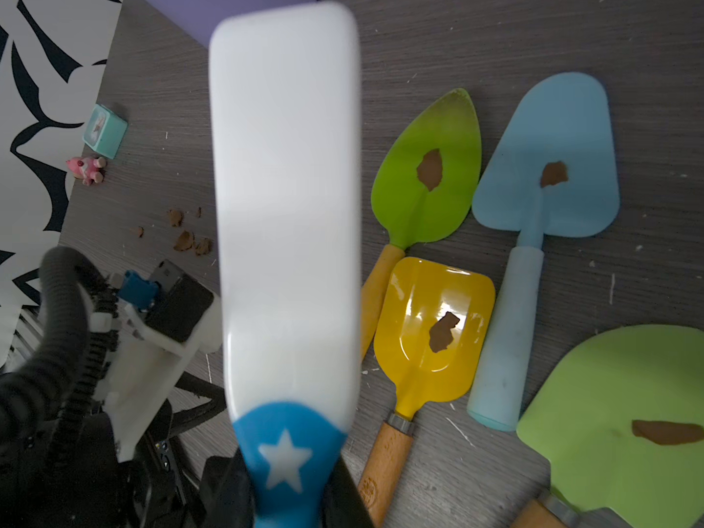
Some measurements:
1. Which of pixel (438,507) and the white brush @ (286,179) is the camera farther from? Use a full sentence.
Of the two, pixel (438,507) and the white brush @ (286,179), the farther is pixel (438,507).
2. How far from the camera would you say the yellow trowel @ (434,326) is? Roughly is fine. Use a full sentence.
The yellow trowel @ (434,326) has a depth from the camera of 24 centimeters.
3. Depth to pixel (650,380), please. Roughly is fine. Use a full sentence.
Seen from the camera, pixel (650,380) lies at a depth of 20 centimeters.
4. how far is it the yellow trowel @ (434,326) to the white brush @ (286,179)
Roughly is fine. Use a full sentence.
Going straight from the yellow trowel @ (434,326) to the white brush @ (286,179) covers 19 centimeters.
5. Identify the one closer to the camera: pixel (582,445) or pixel (418,167). Use a full sentence.
Of pixel (582,445) and pixel (418,167), the camera is closer to pixel (582,445).
6. I'd like the distance from the camera to pixel (533,336). Roughly is fine. Use a full sentence.
The picture puts pixel (533,336) at a depth of 23 centimeters.
7. Tell me the distance from the viewpoint to pixel (551,506). Roughly is fine. Use a full sentence.
From the viewpoint of this photo, pixel (551,506) is 20 centimeters away.
